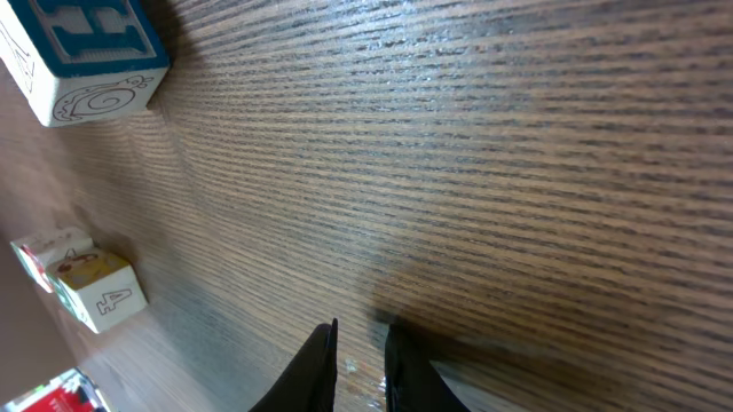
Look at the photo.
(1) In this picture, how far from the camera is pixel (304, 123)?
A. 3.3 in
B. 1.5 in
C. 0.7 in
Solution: A. 3.3 in
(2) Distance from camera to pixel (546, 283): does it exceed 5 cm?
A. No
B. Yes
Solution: B. Yes
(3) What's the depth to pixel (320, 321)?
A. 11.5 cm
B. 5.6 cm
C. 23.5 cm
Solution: A. 11.5 cm
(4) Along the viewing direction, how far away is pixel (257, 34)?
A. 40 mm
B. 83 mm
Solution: B. 83 mm
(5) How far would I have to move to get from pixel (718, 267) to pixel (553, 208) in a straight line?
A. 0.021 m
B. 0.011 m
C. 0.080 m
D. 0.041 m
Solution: A. 0.021 m
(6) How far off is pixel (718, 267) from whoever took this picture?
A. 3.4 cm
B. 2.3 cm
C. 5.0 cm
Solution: C. 5.0 cm
